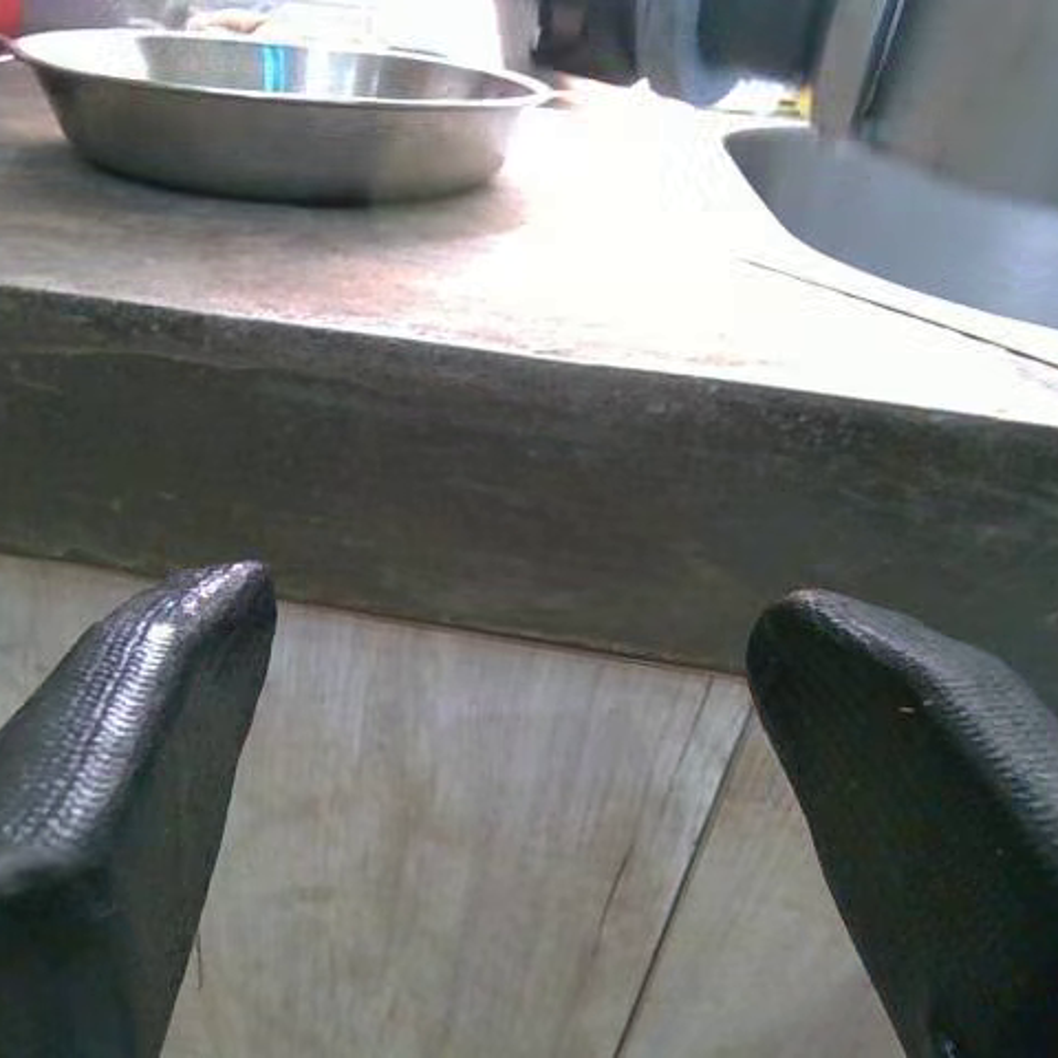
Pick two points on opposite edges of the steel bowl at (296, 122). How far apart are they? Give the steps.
Physical span ≈ 14.7 cm
Endpoints: (48, 98), (505, 143)
Apparent span = √((505 − 48)² + (143 − 98)²) = 459 px
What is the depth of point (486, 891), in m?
0.32
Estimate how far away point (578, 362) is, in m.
0.19
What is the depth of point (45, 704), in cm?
6.8
